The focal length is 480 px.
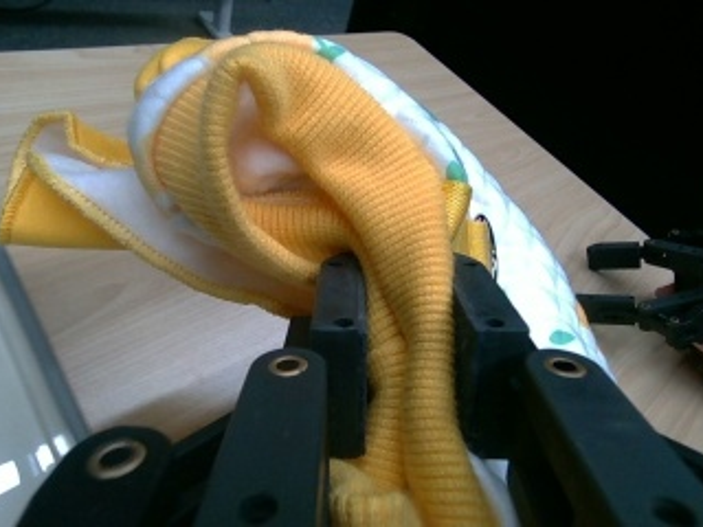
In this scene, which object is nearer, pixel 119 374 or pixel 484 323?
pixel 484 323

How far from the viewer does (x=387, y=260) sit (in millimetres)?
91

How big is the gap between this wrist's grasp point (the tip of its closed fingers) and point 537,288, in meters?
0.037

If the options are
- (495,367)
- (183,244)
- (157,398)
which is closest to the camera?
(495,367)

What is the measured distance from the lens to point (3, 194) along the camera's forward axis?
28.0 centimetres

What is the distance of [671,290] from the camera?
0.383m

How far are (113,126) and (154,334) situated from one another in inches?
6.91

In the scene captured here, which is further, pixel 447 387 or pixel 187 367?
pixel 187 367

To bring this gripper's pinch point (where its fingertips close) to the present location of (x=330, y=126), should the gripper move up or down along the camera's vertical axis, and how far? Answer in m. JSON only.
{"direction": "up", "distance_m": 0.034}

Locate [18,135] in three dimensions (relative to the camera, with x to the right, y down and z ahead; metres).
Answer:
(-0.218, -0.084, 0.310)

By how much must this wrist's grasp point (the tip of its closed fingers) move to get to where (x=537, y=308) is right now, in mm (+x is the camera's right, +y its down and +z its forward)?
(35, 3, 1)

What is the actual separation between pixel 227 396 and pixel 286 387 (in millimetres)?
194

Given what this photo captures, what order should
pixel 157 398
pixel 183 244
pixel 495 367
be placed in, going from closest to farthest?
pixel 495 367 < pixel 183 244 < pixel 157 398

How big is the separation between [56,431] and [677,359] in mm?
423

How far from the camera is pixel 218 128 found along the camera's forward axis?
8.6cm

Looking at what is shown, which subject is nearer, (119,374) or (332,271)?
(332,271)

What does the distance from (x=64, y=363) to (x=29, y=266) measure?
0.208 ft

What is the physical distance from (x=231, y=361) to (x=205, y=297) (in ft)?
0.143

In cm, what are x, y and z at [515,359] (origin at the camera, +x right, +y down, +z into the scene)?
(2.6, 1.5, 7.5)

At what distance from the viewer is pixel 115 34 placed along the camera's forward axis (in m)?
1.530

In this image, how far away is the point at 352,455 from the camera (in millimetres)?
81

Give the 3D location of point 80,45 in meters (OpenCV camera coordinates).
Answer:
(-0.827, -0.667, 1.444)

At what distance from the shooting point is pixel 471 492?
0.074m

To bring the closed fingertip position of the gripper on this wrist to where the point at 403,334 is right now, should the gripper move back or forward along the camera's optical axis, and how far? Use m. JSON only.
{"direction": "back", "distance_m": 0.024}

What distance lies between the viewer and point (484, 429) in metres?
0.078

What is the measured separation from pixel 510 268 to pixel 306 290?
5.2 centimetres

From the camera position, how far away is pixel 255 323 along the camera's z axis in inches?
10.91
